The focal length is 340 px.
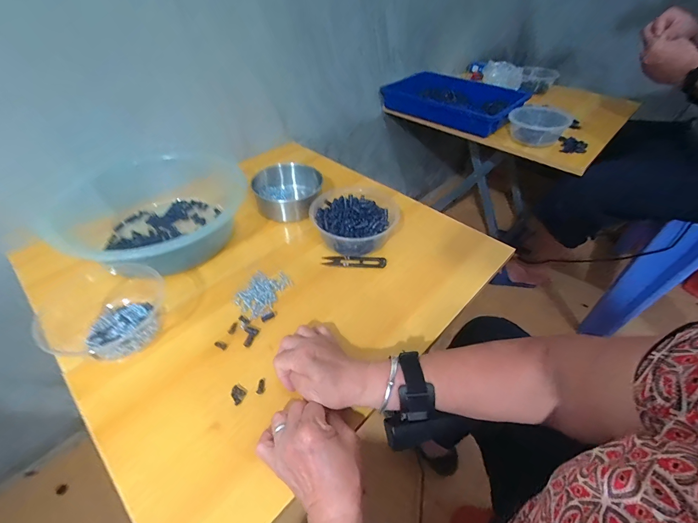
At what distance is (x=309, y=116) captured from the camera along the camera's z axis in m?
0.837

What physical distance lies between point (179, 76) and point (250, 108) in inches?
6.03

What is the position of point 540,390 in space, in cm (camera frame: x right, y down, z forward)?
(17.4, 11.8, 30.6)

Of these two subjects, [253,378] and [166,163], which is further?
[166,163]

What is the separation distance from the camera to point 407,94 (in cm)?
79.8

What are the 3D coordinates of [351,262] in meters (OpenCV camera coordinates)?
(0.003, 0.002, 0.520)

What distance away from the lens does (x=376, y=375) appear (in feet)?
1.119

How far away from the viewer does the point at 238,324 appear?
443 mm

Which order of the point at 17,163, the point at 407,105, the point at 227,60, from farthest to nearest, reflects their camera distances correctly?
the point at 407,105 → the point at 227,60 → the point at 17,163

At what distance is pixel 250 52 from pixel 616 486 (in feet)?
2.565

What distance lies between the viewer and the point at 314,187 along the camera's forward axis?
641 millimetres

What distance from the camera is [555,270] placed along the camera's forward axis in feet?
3.290

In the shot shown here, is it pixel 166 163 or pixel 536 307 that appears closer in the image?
pixel 166 163

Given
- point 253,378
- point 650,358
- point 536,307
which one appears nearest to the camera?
point 650,358

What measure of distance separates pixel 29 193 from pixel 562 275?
1.231m

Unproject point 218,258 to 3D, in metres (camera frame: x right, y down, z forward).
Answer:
(-0.211, -0.005, 0.541)

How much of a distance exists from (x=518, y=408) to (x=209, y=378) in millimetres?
328

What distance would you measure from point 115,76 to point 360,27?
1.731 feet

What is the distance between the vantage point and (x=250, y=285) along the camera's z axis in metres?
0.487

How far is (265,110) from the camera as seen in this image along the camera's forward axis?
72.5 centimetres

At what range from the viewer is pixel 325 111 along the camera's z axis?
2.847ft

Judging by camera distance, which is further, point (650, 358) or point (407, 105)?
point (407, 105)

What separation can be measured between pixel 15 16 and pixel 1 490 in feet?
2.883
